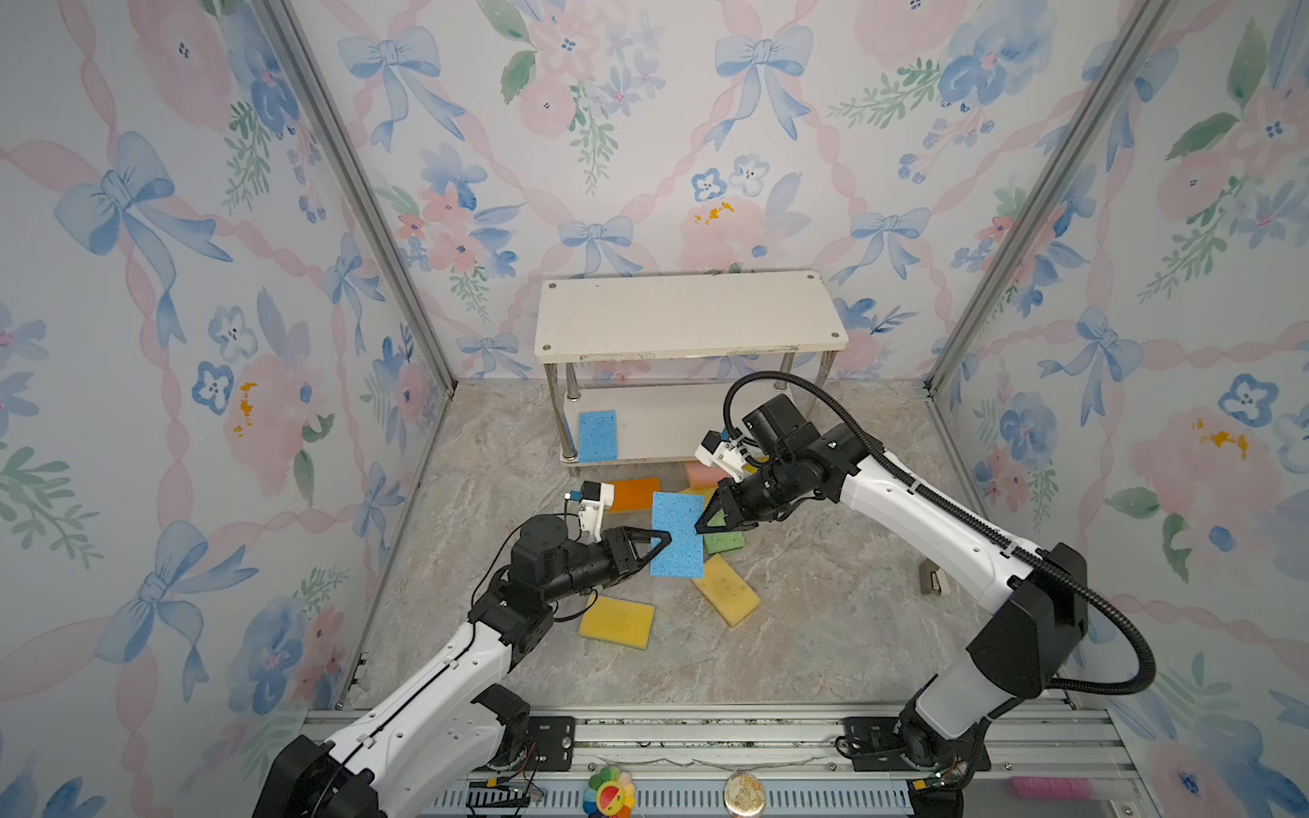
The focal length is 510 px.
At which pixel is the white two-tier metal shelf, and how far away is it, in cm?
(732, 311), 85.6 cm
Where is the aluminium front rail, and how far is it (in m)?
(680, 756), 0.748 m
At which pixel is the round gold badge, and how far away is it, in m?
(744, 795), 0.712 m
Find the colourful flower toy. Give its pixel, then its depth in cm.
(611, 792), 70.3 cm
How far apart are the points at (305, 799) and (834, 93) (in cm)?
110.0
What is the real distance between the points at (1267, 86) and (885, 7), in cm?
45.3
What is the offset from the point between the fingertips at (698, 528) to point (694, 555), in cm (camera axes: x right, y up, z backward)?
-0.7, -3.5, 1.8
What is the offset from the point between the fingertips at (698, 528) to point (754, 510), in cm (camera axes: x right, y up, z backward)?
6.9, 3.8, 7.3
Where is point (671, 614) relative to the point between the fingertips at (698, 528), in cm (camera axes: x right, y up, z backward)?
-3.8, -17.3, -13.3
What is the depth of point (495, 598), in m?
0.616
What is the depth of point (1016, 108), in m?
0.810
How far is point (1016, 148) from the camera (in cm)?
85.1
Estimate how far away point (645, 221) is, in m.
0.966
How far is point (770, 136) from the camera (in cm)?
84.9
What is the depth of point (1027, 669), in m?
0.448
